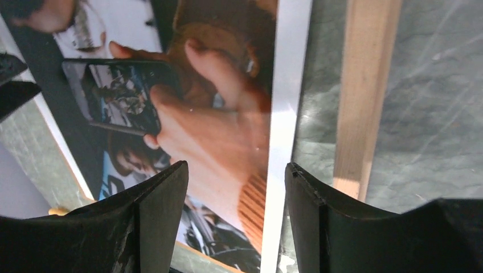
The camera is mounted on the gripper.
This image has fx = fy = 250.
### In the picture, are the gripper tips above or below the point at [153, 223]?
Above.

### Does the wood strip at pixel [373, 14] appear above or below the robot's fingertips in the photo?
Above.

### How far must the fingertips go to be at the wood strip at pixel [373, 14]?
10.2 centimeters.

